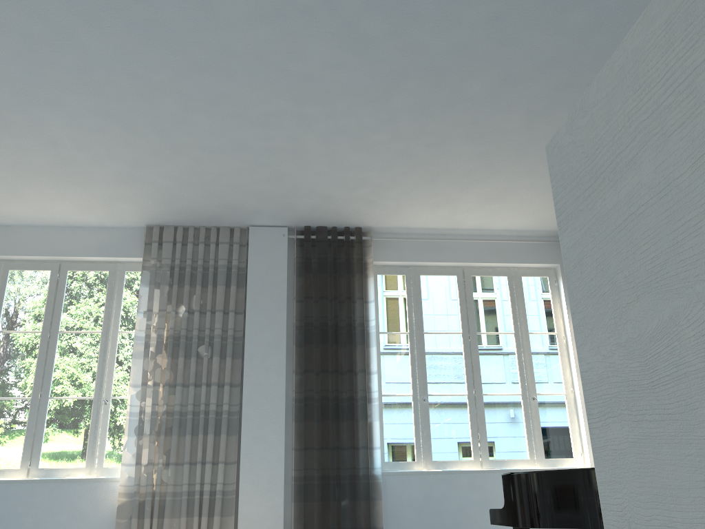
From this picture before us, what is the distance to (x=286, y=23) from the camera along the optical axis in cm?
346

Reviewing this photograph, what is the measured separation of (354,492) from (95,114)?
11.8 feet

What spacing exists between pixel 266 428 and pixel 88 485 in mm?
1536

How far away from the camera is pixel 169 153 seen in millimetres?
4709

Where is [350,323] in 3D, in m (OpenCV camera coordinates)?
(-0.02, 0.48, 5.71)

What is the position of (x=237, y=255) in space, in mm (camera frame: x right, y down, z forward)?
(-1110, -164, 5878)

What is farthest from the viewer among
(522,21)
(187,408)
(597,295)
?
(187,408)

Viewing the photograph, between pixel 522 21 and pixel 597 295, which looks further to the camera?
pixel 522 21

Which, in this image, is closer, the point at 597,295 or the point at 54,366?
the point at 597,295

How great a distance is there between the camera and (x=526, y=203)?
5.67m

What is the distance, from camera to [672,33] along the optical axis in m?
0.40

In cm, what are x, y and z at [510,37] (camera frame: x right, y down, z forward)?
(93, -139, 361)

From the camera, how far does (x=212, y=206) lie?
18.3 feet

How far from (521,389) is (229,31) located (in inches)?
164

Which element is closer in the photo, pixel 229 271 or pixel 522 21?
pixel 522 21

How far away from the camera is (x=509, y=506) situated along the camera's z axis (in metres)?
3.62

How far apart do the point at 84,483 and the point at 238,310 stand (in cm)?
194

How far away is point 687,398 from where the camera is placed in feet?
1.24

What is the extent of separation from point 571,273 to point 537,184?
506 centimetres

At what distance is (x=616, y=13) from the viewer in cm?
345

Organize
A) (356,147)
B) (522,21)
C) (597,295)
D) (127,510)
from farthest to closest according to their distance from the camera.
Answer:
(127,510) → (356,147) → (522,21) → (597,295)

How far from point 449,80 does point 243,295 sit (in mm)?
2875

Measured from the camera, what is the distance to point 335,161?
4.88 metres
